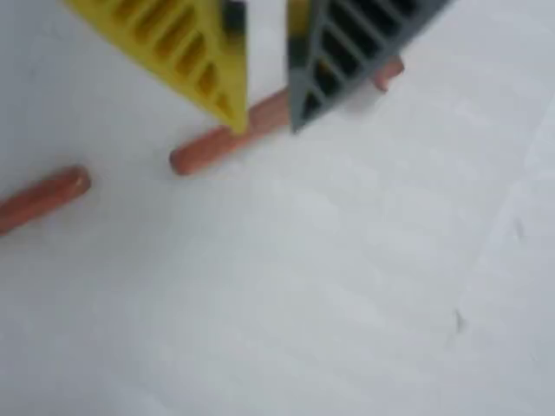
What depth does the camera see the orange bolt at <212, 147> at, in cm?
The z-distance from the camera to the orange bolt at <212, 147> is 23.8 cm.
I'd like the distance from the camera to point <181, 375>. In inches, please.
Point <181, 375> lies at roughly 9.0 in from the camera.
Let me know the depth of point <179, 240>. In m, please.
The distance from the camera to point <179, 240> is 0.249 m.
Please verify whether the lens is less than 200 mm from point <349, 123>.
No.
